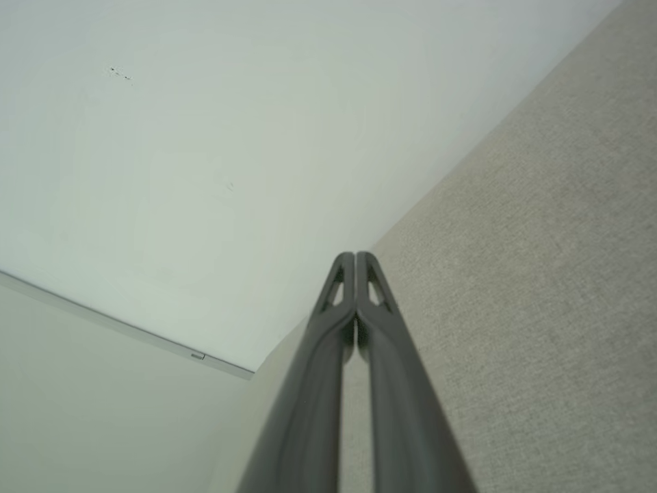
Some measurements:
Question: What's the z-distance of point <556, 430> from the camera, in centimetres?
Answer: ~16.6 centimetres.

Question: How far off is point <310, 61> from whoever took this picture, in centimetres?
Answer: ~54.4 centimetres.

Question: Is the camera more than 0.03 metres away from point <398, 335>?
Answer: Yep.

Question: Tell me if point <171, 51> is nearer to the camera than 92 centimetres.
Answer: Yep.

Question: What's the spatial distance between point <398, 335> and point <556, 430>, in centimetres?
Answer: ~16.0 centimetres.

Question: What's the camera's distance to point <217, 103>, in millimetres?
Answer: ~608 millimetres.

